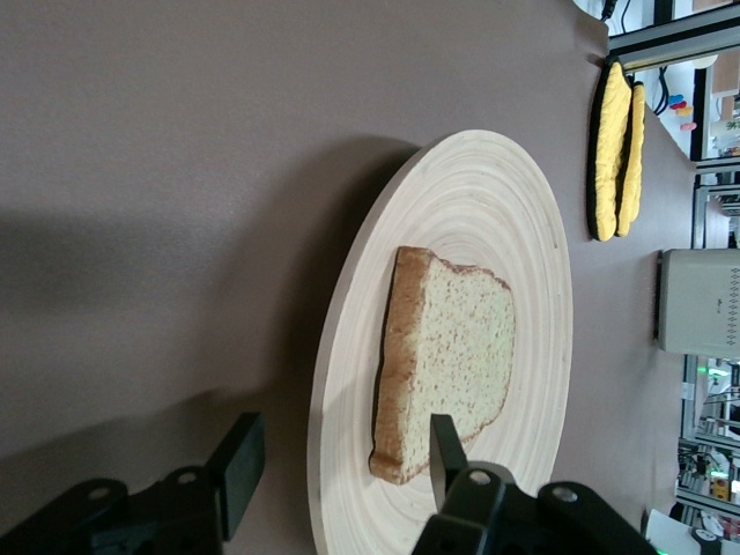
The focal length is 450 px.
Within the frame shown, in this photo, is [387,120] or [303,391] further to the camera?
[387,120]

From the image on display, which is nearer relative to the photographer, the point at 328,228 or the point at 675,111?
the point at 328,228

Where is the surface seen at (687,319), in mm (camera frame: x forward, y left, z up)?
(1033, -730, -87)

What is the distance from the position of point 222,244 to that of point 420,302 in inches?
3.74

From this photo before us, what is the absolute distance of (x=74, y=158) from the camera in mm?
142

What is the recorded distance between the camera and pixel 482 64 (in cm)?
34.7

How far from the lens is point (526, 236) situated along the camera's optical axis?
0.34 meters

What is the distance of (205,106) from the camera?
0.17 metres

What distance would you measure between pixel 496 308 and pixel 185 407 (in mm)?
205

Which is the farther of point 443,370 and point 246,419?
point 443,370

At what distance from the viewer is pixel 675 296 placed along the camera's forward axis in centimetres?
104.3

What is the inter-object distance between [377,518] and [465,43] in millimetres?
319

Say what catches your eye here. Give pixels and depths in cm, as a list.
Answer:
- bread [450, 340]: 25.3 cm

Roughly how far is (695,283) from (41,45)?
1.22 meters

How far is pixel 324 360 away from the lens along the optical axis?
0.556 ft

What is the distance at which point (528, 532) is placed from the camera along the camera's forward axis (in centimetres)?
10.2

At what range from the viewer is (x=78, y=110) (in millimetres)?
142

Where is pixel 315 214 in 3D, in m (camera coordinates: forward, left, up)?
(0.222, 0.029, 0.034)
